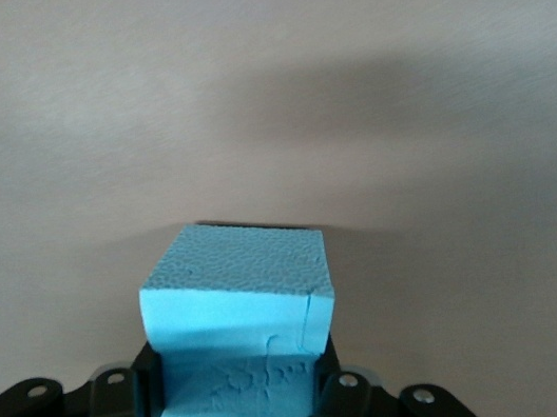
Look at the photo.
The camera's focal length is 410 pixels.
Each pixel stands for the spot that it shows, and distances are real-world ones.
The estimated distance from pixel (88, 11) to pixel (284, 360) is 6 inches.
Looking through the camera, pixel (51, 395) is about 4 inches away.
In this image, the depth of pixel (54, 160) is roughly 7 inches.
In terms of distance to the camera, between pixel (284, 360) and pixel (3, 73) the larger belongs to pixel (3, 73).
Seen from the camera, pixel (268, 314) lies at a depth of 5 inches.
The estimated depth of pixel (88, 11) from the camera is 6 inches.
